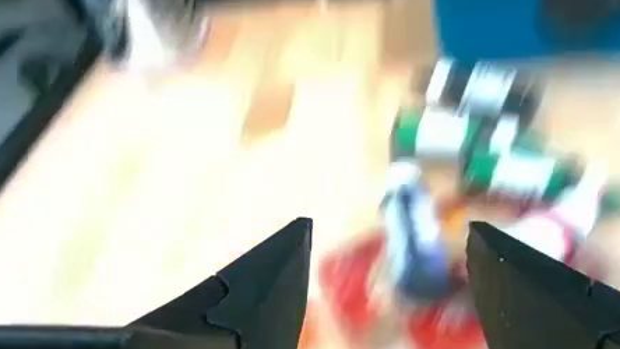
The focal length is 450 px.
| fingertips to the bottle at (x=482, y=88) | 325 millimetres |
